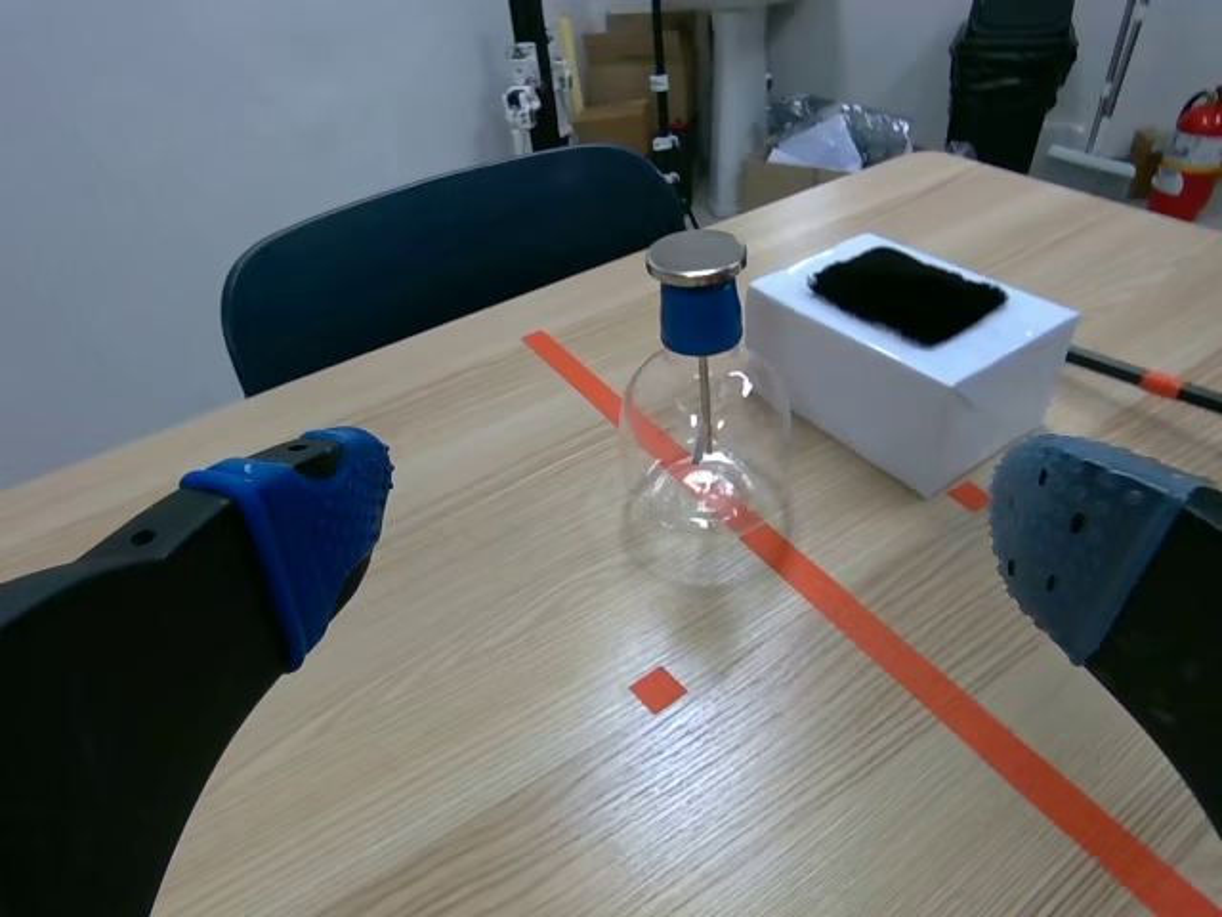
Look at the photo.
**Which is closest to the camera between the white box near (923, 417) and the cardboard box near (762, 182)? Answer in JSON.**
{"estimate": "white box"}

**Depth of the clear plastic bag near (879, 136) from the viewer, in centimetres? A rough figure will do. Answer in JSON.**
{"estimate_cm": 219}

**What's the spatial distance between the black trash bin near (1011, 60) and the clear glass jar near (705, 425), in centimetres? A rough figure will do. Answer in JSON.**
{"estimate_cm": 227}

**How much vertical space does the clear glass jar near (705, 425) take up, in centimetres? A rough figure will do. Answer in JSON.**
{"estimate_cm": 15}

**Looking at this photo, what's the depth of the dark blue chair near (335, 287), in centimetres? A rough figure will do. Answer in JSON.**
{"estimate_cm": 62}

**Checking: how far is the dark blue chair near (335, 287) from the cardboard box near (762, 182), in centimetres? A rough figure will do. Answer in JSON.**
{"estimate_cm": 199}

